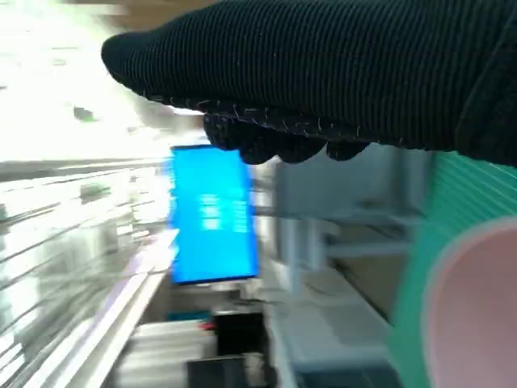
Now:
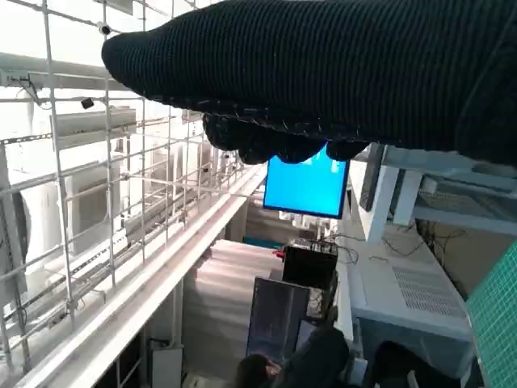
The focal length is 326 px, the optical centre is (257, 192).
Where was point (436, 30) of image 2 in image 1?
on the gripper
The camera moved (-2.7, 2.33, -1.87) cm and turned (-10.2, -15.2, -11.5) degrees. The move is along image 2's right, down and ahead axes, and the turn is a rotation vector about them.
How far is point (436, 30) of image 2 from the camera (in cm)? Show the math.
Same point in image 1: it moves with the camera, so can't triangulate
Depth ≈ 5.2 cm
